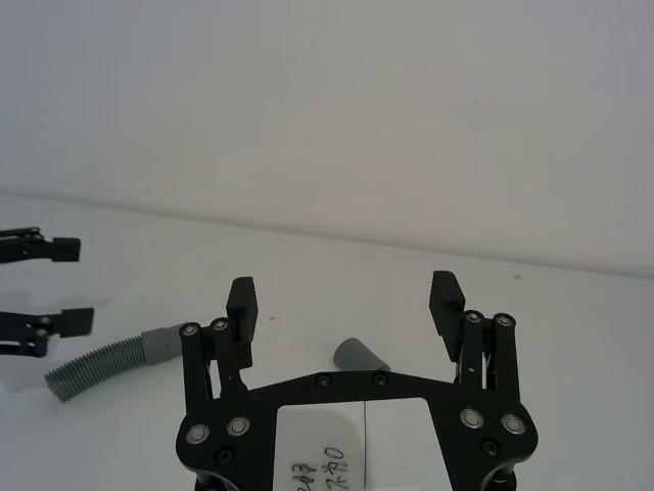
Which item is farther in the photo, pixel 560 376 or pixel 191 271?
pixel 191 271

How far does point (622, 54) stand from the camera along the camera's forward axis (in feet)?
1.07

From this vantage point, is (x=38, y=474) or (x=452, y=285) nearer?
(x=452, y=285)

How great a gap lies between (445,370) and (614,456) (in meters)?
0.12

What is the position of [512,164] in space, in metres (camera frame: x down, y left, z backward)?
(-0.079, -0.179, -0.390)

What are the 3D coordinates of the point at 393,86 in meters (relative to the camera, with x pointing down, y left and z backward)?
(-0.147, -0.060, -0.369)

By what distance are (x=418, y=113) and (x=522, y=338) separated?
0.732ft

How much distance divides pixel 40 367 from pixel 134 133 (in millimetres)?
265

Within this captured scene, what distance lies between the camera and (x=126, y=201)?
489mm

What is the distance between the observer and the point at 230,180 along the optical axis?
0.45 metres

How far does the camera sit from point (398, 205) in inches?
16.99

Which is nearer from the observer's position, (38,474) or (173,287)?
(38,474)

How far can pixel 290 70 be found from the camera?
377mm

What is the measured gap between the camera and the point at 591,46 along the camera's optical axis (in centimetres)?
32.6

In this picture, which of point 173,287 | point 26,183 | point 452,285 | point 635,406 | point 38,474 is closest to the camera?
point 452,285

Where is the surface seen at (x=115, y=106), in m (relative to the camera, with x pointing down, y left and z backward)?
(-0.150, 0.231, -0.431)

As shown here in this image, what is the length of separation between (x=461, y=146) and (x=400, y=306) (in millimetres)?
166

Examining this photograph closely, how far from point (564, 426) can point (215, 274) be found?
1.019ft

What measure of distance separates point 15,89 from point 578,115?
0.58 m

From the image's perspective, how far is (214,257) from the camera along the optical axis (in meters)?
0.41

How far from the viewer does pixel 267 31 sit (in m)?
0.36

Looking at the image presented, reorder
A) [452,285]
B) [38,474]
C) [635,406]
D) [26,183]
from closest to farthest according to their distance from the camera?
[452,285], [38,474], [635,406], [26,183]

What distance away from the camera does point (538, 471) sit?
0.814 feet
